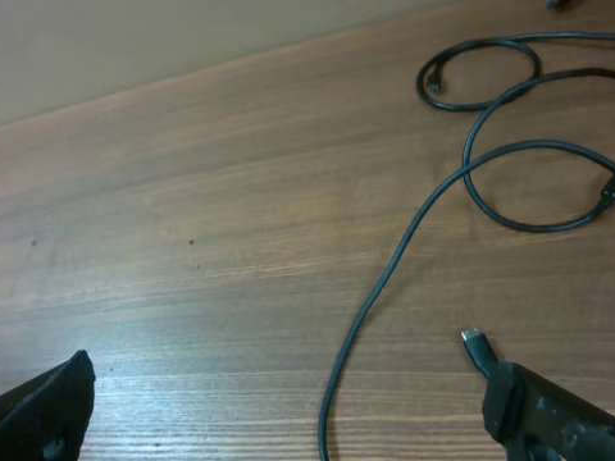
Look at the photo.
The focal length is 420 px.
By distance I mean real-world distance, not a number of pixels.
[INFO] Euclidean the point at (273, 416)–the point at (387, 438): 3.2 inches
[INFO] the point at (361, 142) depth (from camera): 17.2 inches
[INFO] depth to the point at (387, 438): 10.5 inches
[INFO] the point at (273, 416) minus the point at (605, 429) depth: 9.0 inches
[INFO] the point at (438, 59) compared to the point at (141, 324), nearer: the point at (141, 324)
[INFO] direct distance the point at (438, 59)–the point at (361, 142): 5.9 inches
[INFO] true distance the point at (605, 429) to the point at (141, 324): 14.5 inches
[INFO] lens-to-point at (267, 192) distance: 16.9 inches
